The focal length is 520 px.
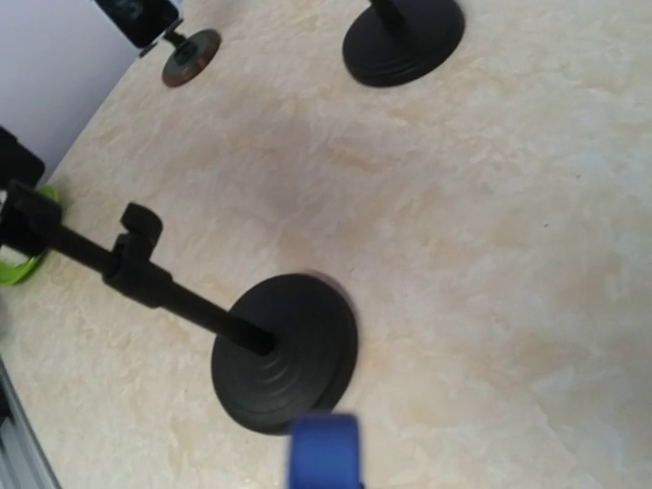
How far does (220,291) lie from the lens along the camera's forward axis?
413 mm

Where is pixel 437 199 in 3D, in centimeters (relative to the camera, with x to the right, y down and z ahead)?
(7.9, -3.1, 34.6)

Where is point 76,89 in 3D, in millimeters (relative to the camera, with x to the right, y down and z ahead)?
(-374, -238, 734)

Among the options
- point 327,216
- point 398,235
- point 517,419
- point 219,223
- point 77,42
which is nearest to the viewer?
point 517,419

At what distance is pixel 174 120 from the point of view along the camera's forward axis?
1.903 ft

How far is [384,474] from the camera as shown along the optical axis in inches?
11.01

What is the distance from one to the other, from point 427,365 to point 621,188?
0.156 metres

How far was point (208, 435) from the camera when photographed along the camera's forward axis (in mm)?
355

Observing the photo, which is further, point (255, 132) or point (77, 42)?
point (77, 42)

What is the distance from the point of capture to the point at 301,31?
52.9 cm

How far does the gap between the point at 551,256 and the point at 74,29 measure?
2.384 feet

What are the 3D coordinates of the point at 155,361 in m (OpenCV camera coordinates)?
(-0.139, 0.097, 0.418)

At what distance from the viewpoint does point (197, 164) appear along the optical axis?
1.685ft

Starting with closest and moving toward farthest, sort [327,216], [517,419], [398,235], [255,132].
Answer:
[517,419]
[398,235]
[327,216]
[255,132]

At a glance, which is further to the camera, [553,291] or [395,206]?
[395,206]

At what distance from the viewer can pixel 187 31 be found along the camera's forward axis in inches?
26.87

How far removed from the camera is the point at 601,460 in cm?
22.5

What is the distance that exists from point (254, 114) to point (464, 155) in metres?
0.234

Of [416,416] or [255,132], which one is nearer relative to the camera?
[416,416]

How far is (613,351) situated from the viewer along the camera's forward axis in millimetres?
245

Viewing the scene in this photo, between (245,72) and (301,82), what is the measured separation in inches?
3.68

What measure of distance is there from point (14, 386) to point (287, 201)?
0.385 metres

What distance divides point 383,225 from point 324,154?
97 millimetres
